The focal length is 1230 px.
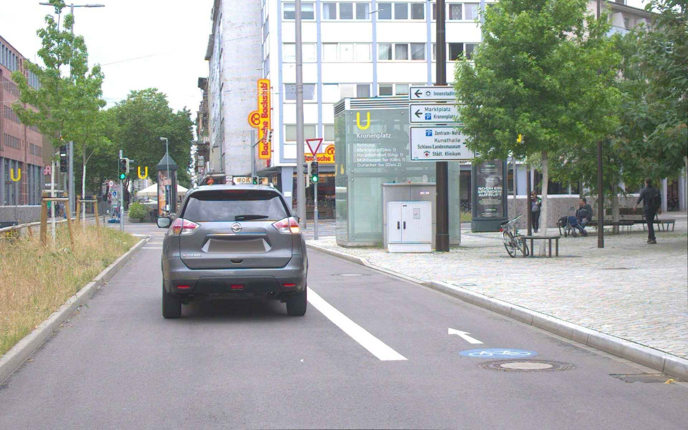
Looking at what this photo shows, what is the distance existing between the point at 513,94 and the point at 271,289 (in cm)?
1537

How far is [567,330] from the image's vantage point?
44.3ft

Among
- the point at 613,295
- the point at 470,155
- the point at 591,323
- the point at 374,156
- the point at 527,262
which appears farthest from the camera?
the point at 374,156

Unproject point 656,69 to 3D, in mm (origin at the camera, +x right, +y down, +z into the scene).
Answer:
(8571, -3811, 33445)

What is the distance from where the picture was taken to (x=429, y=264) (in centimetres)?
2767

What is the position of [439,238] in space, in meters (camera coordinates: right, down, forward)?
(2.56, 0.74, 32.32)

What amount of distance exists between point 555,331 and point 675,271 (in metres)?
10.6

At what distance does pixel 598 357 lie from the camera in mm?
12007

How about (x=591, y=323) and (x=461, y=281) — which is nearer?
(x=591, y=323)

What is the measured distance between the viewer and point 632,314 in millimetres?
14727

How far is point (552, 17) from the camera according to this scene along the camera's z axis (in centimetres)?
2892

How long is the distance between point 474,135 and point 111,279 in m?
13.6

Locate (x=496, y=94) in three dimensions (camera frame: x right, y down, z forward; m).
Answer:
(3.64, -2.70, 28.80)

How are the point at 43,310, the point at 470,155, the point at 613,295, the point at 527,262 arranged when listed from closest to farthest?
the point at 43,310 < the point at 613,295 < the point at 527,262 < the point at 470,155

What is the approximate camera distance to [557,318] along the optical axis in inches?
570

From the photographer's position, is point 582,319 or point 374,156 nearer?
point 582,319

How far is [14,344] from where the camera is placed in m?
11.6

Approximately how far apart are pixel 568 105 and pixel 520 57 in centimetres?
174

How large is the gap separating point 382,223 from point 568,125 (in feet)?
27.9

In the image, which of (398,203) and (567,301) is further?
(398,203)

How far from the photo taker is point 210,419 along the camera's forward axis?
343 inches

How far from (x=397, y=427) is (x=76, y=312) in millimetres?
8273

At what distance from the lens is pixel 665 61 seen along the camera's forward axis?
3399 cm
